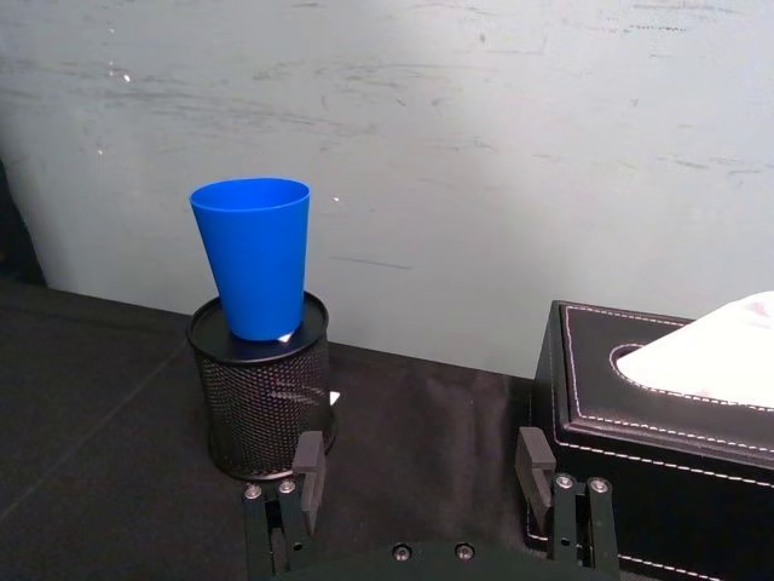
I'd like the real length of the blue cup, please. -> Measured along its longest side, the blue cup is about 9.4 cm.
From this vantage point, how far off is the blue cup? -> From the viewpoint of this photo, the blue cup is 23.0 cm away.
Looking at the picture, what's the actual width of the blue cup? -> The blue cup has a width of 5.0 cm.
